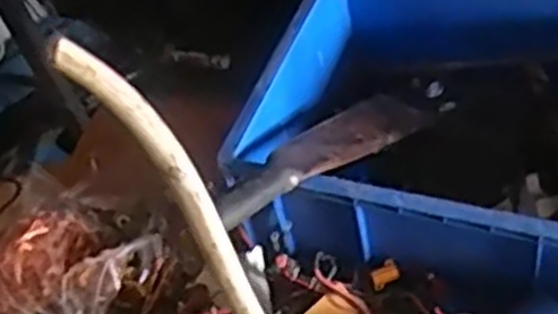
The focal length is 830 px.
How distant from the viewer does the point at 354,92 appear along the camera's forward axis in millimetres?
1082

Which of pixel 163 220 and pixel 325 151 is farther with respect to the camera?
pixel 163 220

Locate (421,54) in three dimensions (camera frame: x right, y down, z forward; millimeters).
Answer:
(182, -130, 1043)

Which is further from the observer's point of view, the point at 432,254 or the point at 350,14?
the point at 350,14

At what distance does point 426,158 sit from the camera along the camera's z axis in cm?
93.8

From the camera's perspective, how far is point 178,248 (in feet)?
3.22

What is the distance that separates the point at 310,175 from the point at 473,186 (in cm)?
22.5

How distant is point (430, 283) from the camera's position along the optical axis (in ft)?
2.81

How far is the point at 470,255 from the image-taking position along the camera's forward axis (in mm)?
853

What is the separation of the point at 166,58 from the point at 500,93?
79.0cm

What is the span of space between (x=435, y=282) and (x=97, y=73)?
0.73 m

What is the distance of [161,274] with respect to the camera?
0.96m

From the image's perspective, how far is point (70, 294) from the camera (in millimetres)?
909

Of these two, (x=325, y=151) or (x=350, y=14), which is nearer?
(x=325, y=151)

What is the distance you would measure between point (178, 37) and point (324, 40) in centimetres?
123.3

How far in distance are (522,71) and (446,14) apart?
0.393 feet

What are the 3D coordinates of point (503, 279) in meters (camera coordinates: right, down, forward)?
(0.230, 0.126, 0.825)

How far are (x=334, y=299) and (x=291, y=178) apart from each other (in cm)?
13.8

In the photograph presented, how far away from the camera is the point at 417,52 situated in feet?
3.43

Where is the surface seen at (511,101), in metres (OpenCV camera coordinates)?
(0.283, -0.068, 0.981)

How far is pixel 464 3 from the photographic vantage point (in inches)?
39.37
